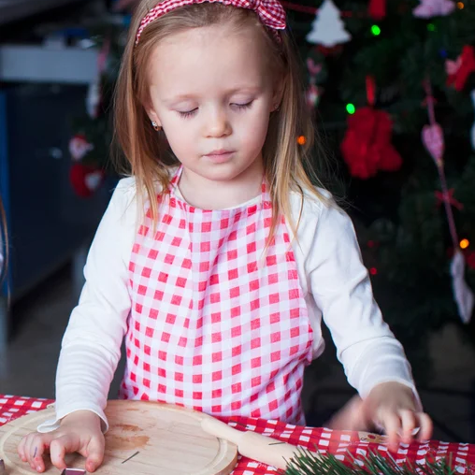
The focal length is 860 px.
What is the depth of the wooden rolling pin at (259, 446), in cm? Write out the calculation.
Edge pixels: (200, 421), (299, 454)
Physical size ≈ 10.9 cm
Size in the image = √((299 - 200)² + (454 - 421)²) = 104 px
Distance = focal length · physical size / size in the image = 860 · 10.9 / 104 = 90.1 cm
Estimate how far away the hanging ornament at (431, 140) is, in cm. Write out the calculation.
Edge pixels: (429, 124), (437, 163)
Physical size ≈ 11.3 cm
Size in the image = √((437 - 429)² + (163 - 124)²) = 40 px
Distance = focal length · physical size / size in the image = 860 · 11.3 / 40 = 242.9 cm
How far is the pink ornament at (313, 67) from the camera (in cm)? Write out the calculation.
Edge pixels: (312, 58), (312, 76)
Physical size ≈ 5.2 cm
Size in the image = 76 - 58 = 18 px
Distance = focal length · physical size / size in the image = 860 · 5.2 / 18 = 248.4 cm
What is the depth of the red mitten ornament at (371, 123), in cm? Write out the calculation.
Edge pixels: (366, 76), (391, 171)
Physical size ≈ 27.7 cm
Size in the image = √((391 - 366)² + (171 - 76)²) = 98 px
Distance = focal length · physical size / size in the image = 860 · 27.7 / 98 = 243.1 cm
